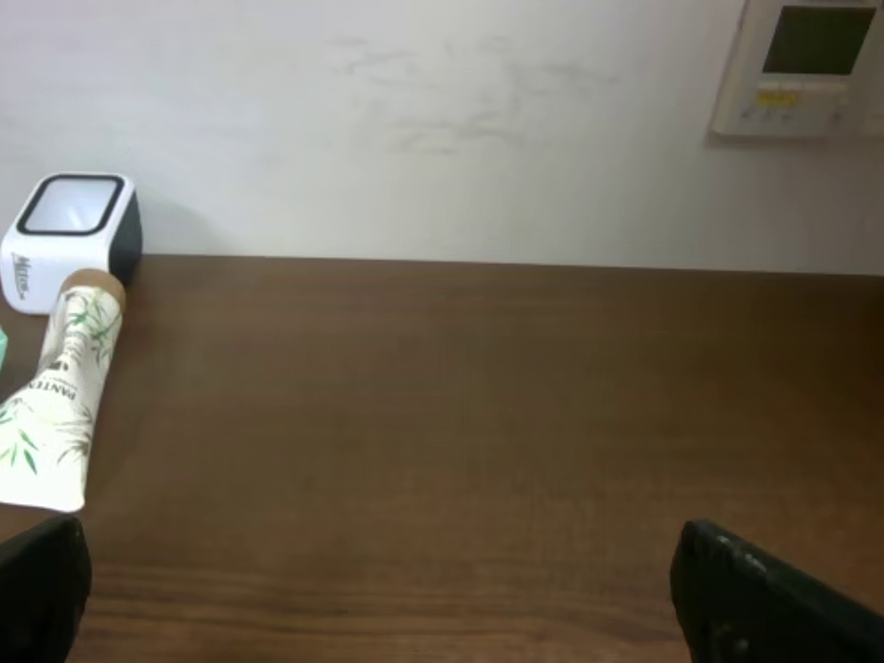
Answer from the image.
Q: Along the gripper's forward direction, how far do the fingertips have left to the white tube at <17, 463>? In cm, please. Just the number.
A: 18.0
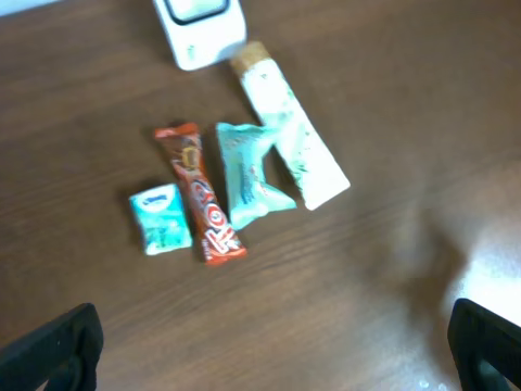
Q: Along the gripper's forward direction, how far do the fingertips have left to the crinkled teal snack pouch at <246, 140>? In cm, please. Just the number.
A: 32.1
